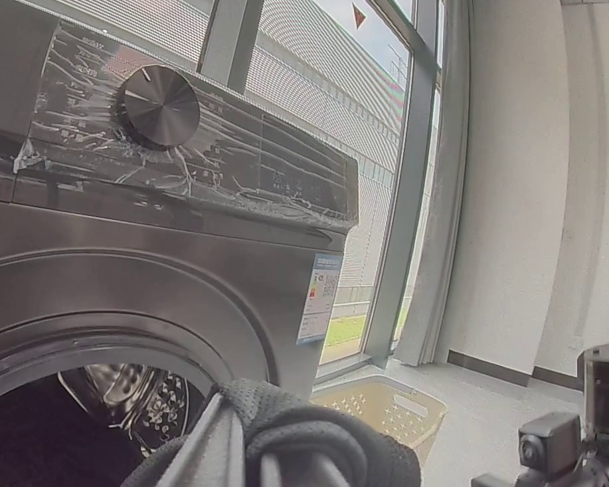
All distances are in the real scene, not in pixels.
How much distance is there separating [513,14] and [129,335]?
3143 mm

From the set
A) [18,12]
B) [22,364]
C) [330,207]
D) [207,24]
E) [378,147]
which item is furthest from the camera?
[378,147]

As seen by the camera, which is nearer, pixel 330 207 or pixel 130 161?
pixel 130 161

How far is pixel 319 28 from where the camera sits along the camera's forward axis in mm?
1276

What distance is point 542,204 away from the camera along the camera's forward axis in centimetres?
206.8

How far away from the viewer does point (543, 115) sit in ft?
6.761

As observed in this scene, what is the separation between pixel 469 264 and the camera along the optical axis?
7.497 ft

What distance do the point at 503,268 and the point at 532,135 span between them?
906 mm

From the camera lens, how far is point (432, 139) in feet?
7.187

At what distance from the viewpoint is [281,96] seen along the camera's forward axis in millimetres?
1157

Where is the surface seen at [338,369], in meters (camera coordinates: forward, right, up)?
(1.846, 0.193, -0.682)

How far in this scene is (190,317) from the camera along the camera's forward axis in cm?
28.1

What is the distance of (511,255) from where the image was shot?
215.7 centimetres

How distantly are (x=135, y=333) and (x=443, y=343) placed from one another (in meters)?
2.456

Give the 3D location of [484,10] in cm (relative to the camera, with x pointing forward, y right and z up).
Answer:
(223.8, 148.6, 175.3)

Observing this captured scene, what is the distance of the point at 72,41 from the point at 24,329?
190 millimetres

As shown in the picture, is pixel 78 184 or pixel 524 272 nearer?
pixel 78 184

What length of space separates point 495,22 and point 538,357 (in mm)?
2419

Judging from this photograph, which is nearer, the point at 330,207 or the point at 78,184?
the point at 78,184

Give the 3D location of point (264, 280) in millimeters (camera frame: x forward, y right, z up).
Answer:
(336, -38, -36)

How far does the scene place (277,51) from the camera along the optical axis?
1.106 m

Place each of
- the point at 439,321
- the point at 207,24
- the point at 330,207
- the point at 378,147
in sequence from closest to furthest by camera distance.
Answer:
1. the point at 330,207
2. the point at 207,24
3. the point at 378,147
4. the point at 439,321

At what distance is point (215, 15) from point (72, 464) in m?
1.169
